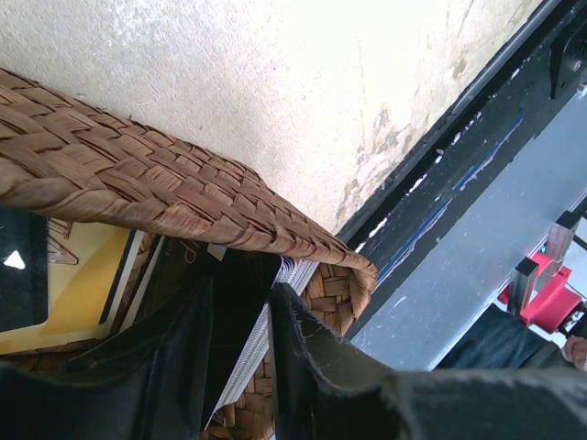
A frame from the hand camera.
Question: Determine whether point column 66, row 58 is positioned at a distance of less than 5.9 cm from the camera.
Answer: nope

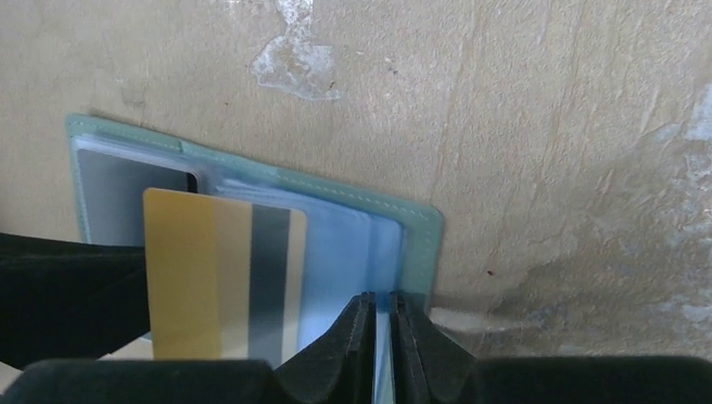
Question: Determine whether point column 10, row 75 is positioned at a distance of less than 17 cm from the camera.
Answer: nope

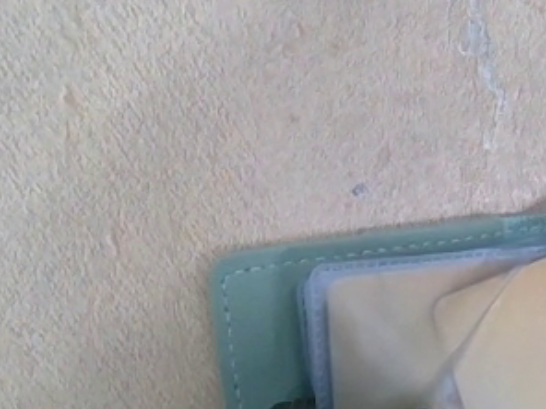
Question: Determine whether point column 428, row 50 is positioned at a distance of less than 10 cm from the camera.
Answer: nope

